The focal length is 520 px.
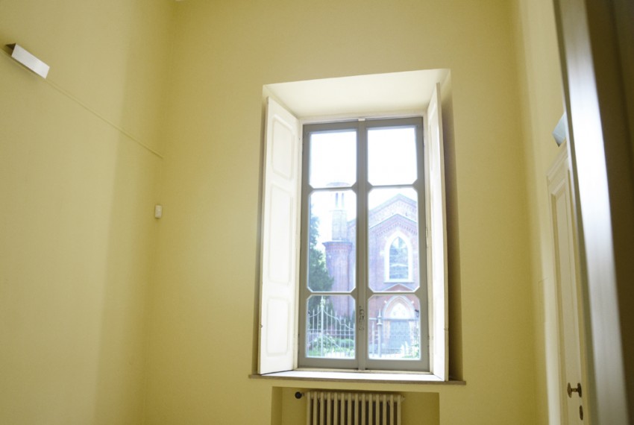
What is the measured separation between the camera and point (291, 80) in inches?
183

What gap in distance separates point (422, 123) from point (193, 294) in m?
2.74

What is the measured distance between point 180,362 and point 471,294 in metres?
2.44

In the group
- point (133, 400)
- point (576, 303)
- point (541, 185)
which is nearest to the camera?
point (576, 303)

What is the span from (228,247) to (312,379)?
132 centimetres

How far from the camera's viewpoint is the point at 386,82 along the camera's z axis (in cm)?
462

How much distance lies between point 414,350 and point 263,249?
166cm

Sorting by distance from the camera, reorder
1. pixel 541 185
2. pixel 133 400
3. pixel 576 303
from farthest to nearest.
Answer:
pixel 133 400 → pixel 541 185 → pixel 576 303

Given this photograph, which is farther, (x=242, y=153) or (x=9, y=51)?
(x=242, y=153)

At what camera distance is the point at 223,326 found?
4.31 meters

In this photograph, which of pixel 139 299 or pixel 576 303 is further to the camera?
pixel 139 299

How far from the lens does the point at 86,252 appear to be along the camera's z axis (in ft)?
12.0

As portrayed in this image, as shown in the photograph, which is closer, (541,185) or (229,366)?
(541,185)

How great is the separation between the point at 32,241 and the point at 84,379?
1.06m

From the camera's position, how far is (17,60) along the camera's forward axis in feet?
10.1

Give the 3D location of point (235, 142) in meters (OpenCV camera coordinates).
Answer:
(-0.74, -0.64, 4.65)

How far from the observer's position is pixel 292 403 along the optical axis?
14.6 ft

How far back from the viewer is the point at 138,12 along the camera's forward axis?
14.5ft

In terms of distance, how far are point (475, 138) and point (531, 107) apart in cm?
55

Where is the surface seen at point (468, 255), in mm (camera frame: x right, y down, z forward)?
(1173, 333, 4008)

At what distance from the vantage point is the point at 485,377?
150 inches

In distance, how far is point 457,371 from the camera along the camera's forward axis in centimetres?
409

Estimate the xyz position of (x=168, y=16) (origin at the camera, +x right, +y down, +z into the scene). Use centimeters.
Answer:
(-142, -187, 493)
